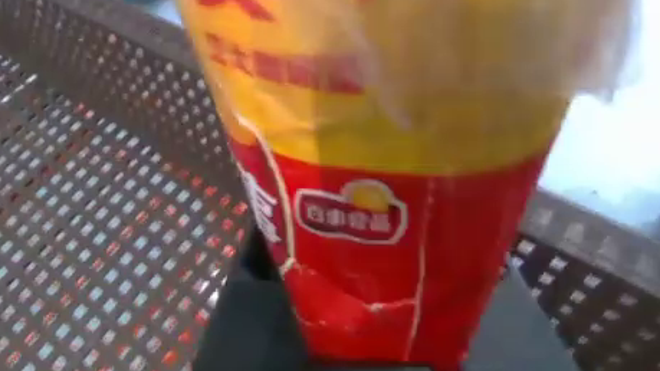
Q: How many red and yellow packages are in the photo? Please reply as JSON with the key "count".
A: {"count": 1}
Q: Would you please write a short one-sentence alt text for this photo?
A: A blurry close-up of a red and yellow package with a small logo, in front of a brown perforated surface.
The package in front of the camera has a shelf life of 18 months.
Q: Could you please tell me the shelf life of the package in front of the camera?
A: 18 months
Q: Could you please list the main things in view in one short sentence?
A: A red and yellow package, a perforated brown basket-like surface with raised sides, and dark gripper parts below the package are in view.
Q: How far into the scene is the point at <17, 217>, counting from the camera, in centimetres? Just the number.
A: 27.4
